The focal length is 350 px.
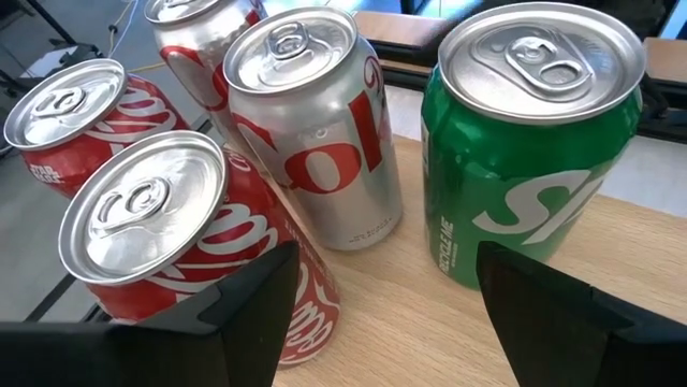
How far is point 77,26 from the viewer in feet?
11.04

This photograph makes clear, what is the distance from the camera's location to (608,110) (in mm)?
94

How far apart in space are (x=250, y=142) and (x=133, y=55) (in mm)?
3403

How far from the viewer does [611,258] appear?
18.2cm

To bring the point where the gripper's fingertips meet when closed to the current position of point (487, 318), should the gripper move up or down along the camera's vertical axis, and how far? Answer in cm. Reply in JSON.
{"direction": "down", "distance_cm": 4.4}

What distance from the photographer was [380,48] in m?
0.54

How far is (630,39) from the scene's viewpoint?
10.0 centimetres

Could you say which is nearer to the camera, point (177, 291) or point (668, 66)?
point (177, 291)

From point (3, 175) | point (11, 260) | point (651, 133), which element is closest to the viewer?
point (651, 133)

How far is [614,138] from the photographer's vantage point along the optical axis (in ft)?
0.32

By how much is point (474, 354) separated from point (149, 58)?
327.8 centimetres

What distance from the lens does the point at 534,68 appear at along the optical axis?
103 mm

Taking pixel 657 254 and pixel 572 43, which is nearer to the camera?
pixel 572 43

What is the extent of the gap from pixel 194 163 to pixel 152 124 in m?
0.06

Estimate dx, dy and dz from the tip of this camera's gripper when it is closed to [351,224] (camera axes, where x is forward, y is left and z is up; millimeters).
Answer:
(74, 7, 5)

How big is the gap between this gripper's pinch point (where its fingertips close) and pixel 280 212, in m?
0.04

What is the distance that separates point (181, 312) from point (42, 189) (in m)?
2.71

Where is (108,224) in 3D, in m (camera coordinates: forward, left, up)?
(0.103, 0.071, -0.008)

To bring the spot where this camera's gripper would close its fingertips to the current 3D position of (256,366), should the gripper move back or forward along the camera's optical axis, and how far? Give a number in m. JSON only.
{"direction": "back", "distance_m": 0.030}

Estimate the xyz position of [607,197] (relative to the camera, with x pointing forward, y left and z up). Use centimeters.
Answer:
(20.0, -15.1, 0.0)

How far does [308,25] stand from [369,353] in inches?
6.31

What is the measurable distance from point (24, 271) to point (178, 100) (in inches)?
50.27

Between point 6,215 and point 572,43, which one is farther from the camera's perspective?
point 6,215

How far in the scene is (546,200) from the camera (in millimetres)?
112

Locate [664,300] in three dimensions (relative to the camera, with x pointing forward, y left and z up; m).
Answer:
(0.166, -0.153, -0.050)

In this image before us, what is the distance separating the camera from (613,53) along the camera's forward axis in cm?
10.1

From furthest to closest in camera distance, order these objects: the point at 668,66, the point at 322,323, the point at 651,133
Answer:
the point at 668,66, the point at 651,133, the point at 322,323
